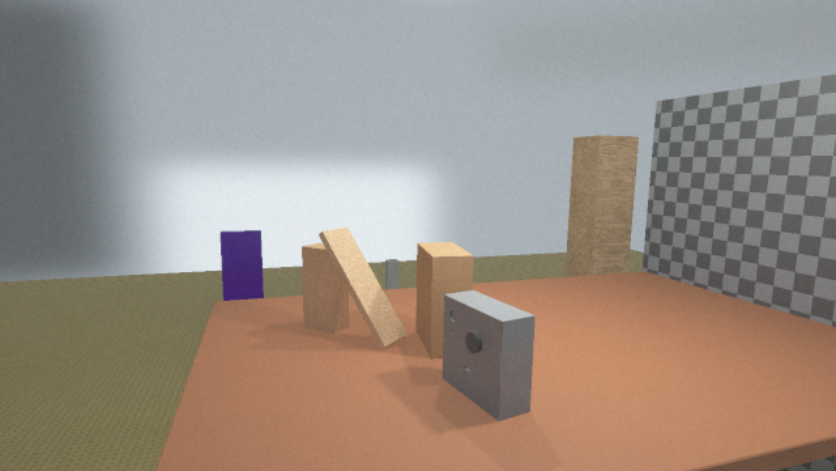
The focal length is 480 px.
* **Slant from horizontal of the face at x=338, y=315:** 90 deg
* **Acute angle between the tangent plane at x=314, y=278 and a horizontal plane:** 90 deg
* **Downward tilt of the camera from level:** 9 deg
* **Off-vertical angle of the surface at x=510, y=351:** 0 deg
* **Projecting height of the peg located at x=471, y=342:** 8 millimeters
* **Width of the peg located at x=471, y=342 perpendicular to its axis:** 30 millimeters
